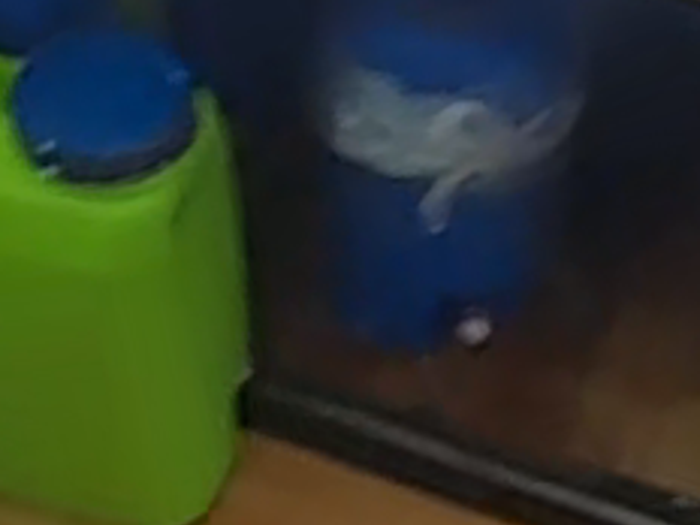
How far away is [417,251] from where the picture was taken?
1.618 m

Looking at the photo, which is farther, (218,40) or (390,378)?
(390,378)

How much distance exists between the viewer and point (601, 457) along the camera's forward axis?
161.5cm

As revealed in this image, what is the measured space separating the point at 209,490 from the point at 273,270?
22.4cm

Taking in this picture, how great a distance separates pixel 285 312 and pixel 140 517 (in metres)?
0.259

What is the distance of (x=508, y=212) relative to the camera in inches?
62.43

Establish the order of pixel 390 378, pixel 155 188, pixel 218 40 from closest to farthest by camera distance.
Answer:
1. pixel 155 188
2. pixel 218 40
3. pixel 390 378

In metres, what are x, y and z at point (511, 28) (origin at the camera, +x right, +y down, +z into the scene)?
(0.125, -0.182, 1.406)

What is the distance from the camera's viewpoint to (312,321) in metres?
1.674

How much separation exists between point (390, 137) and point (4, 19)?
0.316 m

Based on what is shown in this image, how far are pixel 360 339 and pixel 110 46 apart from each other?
548 millimetres

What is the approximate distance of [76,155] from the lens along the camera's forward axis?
47.88 inches

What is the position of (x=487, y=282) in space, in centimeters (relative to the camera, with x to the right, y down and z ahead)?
(12.4, 1.8, 163.9)

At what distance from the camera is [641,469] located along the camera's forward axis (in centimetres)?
160.2

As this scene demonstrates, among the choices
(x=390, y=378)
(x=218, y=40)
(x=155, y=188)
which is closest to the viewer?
(x=155, y=188)

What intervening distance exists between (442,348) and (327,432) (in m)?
0.162

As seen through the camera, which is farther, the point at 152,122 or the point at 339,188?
the point at 339,188

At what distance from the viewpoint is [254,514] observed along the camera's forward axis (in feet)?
4.957

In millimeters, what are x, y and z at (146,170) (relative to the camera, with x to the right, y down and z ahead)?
(-137, -62, 1225)

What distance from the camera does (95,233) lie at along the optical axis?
3.939 feet

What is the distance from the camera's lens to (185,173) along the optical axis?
1213 millimetres
